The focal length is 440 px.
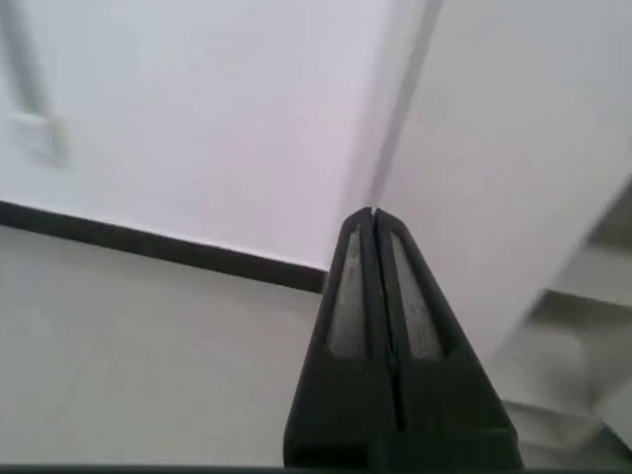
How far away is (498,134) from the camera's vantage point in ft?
1.247

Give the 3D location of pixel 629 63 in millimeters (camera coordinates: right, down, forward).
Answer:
(248, -137, 329)

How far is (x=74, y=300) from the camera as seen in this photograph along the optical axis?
0.812 m

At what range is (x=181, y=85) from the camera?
0.661 meters

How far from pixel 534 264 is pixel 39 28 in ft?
2.416

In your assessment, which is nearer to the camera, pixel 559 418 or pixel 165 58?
pixel 165 58

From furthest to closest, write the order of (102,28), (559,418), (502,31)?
1. (559,418)
2. (102,28)
3. (502,31)

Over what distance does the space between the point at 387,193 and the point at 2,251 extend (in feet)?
2.620

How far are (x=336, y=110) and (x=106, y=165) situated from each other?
1.374ft

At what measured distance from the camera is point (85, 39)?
0.637m

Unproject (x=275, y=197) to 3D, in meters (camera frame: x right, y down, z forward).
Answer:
(-0.072, -0.070, 0.771)

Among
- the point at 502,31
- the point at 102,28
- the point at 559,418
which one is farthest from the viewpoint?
the point at 559,418

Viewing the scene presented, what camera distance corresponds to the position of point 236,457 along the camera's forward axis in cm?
67.7

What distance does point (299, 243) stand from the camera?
0.832 m

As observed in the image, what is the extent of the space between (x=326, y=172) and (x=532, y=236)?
36.1 cm

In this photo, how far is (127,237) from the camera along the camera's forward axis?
0.861m

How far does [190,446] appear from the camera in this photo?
68.3cm

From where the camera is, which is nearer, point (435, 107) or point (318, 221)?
point (435, 107)

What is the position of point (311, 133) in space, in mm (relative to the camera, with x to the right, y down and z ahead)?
(-8, -162, 682)

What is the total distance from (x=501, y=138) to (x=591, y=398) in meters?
0.544

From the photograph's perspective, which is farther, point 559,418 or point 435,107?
point 559,418

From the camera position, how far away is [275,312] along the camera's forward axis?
33.52 inches

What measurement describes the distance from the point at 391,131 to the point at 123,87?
48.0 cm
